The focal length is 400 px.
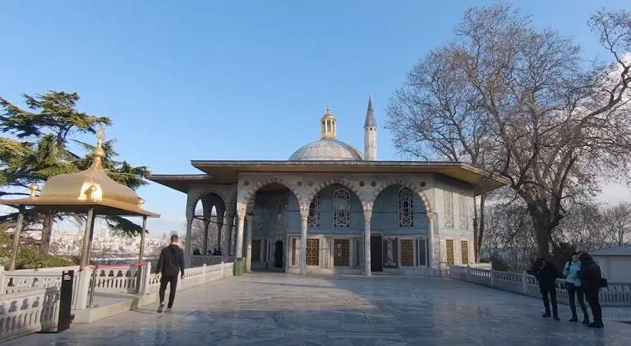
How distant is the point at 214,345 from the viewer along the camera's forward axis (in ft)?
14.5

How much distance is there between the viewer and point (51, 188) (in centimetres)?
627

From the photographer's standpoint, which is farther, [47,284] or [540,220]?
[540,220]

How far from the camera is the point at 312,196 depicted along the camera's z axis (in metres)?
18.3

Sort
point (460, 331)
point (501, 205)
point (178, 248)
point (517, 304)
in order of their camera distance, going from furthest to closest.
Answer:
point (501, 205), point (517, 304), point (178, 248), point (460, 331)

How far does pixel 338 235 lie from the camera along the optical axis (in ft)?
62.8

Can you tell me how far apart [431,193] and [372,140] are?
11.9 meters

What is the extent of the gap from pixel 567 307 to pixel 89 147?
1927cm

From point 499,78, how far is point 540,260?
11.1 metres

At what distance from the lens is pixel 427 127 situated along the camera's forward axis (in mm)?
22172

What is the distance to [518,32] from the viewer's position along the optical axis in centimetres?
1576

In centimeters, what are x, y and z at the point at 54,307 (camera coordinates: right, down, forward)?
(-338, 174, 515)

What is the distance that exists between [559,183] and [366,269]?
8231mm

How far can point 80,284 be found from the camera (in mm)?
5789

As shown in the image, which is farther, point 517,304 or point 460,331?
point 517,304

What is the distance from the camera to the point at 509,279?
11.8 meters

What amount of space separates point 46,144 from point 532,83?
19202mm

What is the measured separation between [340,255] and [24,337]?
15288mm

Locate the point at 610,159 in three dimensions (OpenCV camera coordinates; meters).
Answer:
(9.73, -0.45, 13.12)

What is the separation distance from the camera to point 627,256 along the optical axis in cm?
1260

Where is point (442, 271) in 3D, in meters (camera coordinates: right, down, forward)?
(5.43, 4.22, 17.00)

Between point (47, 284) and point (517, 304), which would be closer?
point (47, 284)

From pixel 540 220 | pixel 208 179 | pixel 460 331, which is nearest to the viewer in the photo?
pixel 460 331
